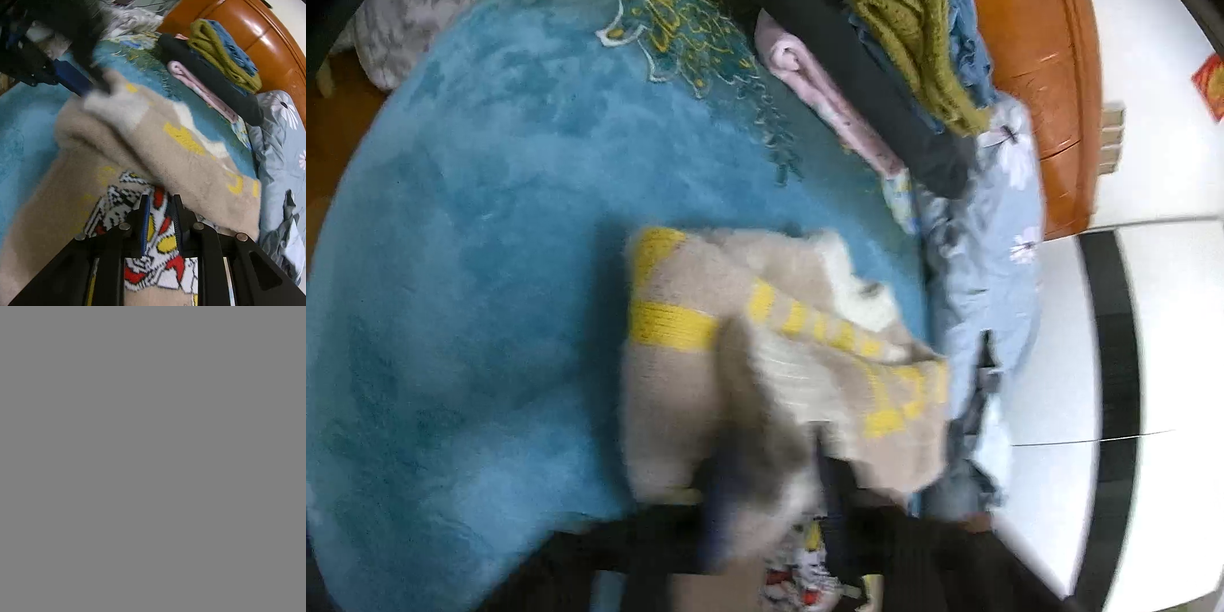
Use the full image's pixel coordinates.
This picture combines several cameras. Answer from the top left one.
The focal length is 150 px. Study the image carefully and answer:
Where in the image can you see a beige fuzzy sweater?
(179,153)

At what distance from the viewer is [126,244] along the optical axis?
0.062m

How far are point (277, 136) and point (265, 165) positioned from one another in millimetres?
171

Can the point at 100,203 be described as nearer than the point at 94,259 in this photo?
No

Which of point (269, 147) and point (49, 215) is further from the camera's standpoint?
point (269, 147)

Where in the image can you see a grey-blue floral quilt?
[284, 164]

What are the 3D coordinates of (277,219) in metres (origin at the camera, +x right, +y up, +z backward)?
(0.332, -0.172, -0.249)

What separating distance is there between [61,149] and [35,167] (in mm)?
37

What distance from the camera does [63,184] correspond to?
0.398ft

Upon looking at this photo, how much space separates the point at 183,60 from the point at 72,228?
1.346 feet

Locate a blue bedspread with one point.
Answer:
(7,146)

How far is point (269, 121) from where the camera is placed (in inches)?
16.97

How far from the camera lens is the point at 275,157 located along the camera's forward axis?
35.5 centimetres

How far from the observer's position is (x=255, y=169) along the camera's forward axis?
373 mm

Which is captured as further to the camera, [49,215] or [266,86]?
[266,86]

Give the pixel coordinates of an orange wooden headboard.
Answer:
[277,47]

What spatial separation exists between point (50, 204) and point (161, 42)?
40.9 centimetres

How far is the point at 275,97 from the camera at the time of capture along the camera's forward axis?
45.6 centimetres

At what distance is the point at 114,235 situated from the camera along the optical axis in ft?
0.214

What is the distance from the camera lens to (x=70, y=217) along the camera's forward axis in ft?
0.362

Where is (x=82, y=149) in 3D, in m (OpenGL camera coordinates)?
(-0.075, 0.004, -0.143)
